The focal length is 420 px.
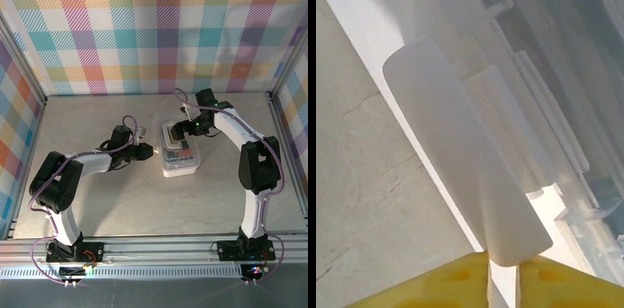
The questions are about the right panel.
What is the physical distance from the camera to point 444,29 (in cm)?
10.5

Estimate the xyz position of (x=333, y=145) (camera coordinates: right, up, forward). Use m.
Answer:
(-0.046, 0.003, 0.146)

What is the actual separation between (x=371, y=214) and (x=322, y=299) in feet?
0.097

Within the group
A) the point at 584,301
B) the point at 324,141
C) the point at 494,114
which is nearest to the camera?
the point at 584,301

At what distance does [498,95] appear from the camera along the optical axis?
0.099 metres

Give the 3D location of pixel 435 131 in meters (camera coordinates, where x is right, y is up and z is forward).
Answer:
(-0.007, 0.005, 0.092)

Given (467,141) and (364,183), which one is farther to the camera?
(364,183)

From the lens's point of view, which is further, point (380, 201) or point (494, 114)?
point (380, 201)

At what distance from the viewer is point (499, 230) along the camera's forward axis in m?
0.090

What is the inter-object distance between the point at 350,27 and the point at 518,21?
68mm

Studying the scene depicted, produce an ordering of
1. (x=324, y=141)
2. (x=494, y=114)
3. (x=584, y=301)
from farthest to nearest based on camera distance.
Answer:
(x=324, y=141), (x=494, y=114), (x=584, y=301)

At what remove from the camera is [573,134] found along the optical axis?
0.356 feet

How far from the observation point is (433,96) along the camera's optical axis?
0.091m

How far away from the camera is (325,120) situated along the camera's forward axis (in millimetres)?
146

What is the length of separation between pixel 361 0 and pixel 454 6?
0.130 feet

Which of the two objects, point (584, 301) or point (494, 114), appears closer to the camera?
point (584, 301)

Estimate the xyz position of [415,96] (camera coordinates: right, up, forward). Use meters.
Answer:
(-0.012, 0.013, 0.093)

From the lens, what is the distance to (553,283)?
0.250 ft

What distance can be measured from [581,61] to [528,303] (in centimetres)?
6.5

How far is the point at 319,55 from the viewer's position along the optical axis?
149mm

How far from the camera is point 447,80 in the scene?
0.297 ft
